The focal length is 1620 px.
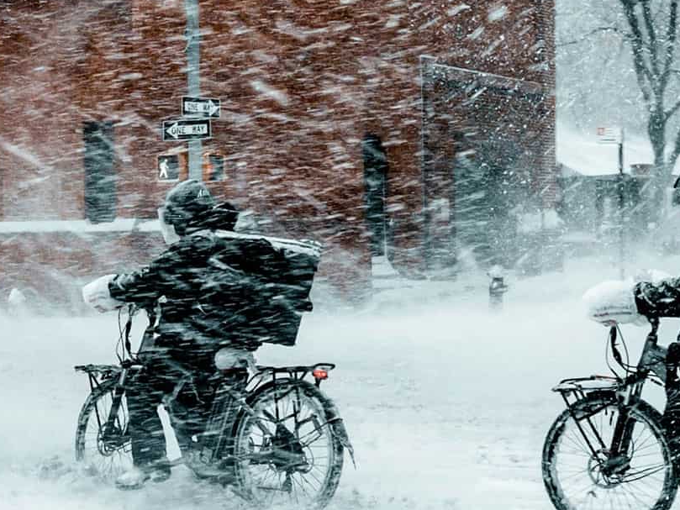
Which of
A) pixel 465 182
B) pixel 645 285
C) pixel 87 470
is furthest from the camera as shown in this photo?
pixel 465 182

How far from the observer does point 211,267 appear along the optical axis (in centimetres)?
799

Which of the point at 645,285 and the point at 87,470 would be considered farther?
the point at 87,470

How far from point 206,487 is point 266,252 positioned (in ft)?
4.00

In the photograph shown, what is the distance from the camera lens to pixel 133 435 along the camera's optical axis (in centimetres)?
826

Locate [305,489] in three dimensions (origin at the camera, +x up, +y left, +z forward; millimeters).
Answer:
(-1139, 166, 7901)

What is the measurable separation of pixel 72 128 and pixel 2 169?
2108 millimetres

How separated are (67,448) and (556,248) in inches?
930

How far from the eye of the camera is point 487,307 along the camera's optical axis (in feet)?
83.3

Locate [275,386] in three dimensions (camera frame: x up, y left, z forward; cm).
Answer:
(-64, 31, 784)

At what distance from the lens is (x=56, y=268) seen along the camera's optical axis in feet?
99.3

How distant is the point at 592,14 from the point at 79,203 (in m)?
34.1

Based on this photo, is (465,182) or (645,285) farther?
(465,182)

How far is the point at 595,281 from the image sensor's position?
2961 centimetres

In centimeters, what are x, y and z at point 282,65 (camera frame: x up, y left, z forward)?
(337, 101, 2883)

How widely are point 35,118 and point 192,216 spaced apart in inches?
985

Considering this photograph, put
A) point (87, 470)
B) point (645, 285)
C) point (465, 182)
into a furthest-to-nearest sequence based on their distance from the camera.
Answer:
1. point (465, 182)
2. point (87, 470)
3. point (645, 285)

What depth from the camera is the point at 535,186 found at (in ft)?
108

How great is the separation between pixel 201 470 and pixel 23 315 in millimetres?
19506

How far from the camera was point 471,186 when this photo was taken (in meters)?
30.7

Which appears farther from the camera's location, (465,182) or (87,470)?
(465,182)

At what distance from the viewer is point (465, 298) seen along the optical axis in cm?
2672

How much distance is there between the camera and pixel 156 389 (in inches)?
322
